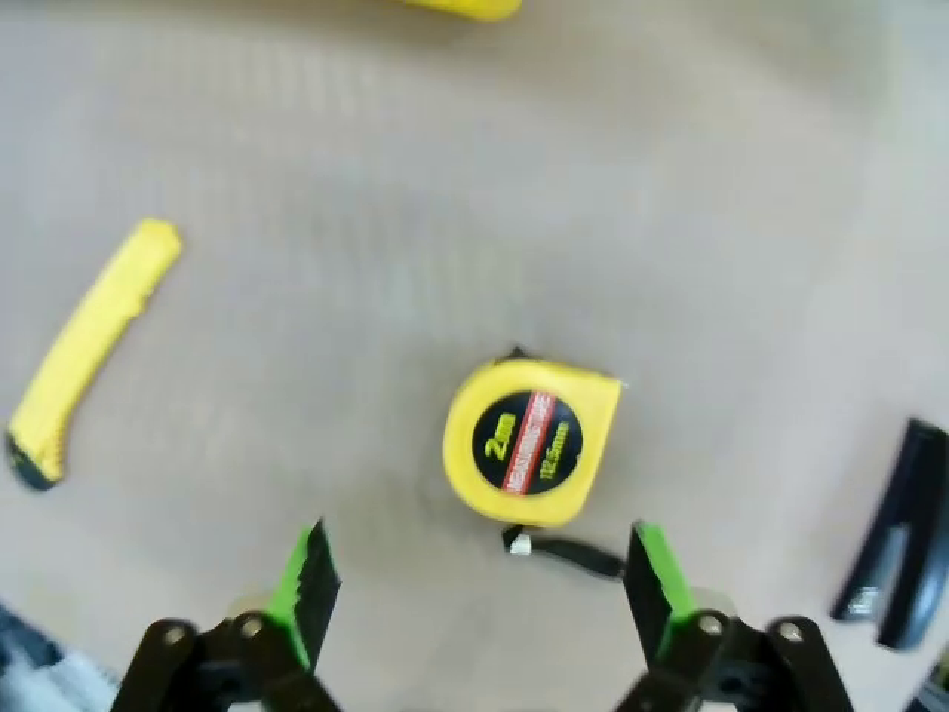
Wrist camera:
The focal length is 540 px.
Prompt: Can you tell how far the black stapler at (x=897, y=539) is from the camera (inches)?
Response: 8.3 inches.

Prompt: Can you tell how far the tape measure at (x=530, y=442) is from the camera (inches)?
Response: 7.4 inches.

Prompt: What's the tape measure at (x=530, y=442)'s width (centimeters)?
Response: 5.7 centimeters.

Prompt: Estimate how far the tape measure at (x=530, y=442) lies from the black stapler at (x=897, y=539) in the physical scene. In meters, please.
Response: 0.213 meters.

